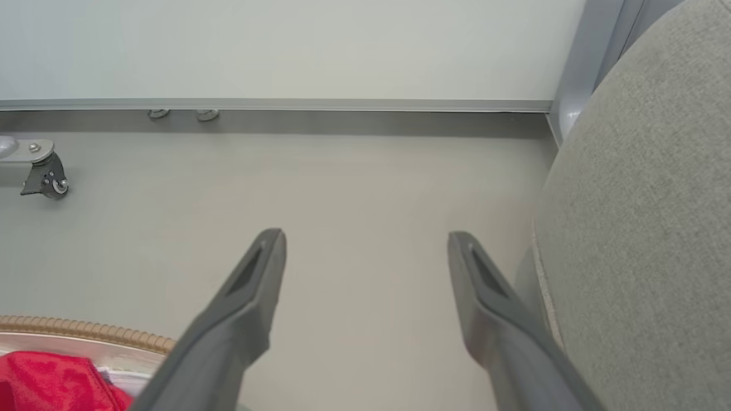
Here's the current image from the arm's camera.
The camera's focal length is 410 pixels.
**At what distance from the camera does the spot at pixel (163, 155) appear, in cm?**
64.5 cm, roughly.

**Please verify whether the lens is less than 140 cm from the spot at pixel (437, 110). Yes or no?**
Yes.

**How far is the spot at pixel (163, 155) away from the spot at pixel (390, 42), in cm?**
I get 39.9 cm.

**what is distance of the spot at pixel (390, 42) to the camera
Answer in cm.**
52.5 cm or so.

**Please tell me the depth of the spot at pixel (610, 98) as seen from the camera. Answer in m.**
About 0.267 m from the camera.

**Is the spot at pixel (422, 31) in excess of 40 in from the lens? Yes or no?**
No.

